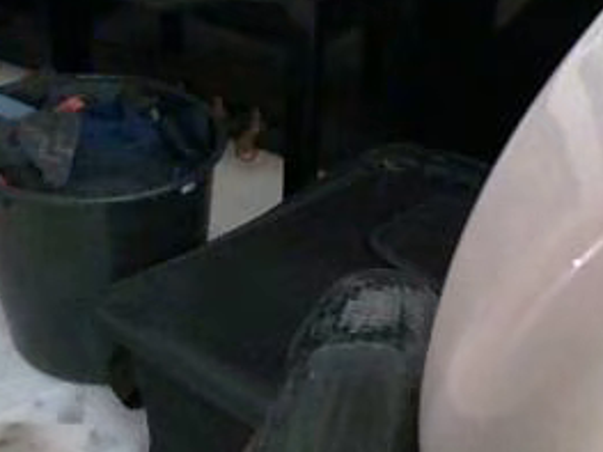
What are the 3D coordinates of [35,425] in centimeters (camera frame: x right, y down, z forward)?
(-27.7, 21.1, 100.9)

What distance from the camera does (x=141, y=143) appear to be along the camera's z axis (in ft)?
3.29

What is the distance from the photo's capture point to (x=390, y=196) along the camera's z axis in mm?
999

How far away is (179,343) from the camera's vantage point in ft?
2.59

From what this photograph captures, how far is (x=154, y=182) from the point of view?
0.97 m

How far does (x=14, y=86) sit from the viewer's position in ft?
3.50

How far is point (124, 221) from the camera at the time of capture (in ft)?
3.04

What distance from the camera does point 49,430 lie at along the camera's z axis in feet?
3.30

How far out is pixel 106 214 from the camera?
35.92 inches

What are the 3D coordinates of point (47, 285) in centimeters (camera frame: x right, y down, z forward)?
(-25.4, 6.1, 98.5)

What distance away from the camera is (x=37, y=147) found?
3.144ft
